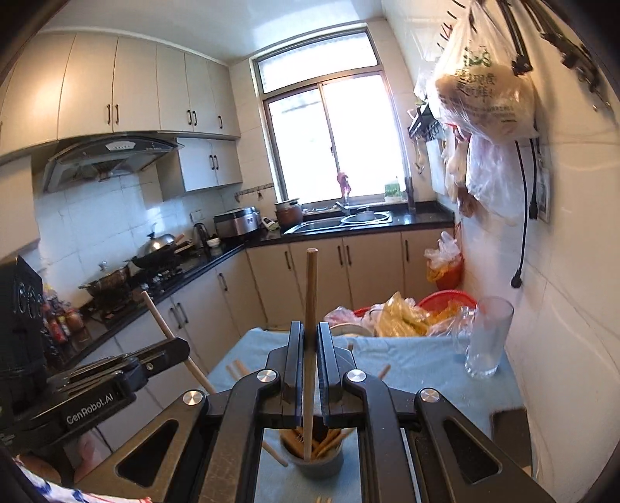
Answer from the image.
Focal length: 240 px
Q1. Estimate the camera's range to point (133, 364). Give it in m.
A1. 0.116 metres

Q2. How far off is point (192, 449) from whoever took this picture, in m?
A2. 0.046 metres

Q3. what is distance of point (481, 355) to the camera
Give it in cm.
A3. 34.9 centimetres

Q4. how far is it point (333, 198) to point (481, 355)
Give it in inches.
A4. 72.5 inches

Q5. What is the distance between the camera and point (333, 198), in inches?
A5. 79.4 inches

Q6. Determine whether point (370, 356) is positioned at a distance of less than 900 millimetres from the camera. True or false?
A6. True

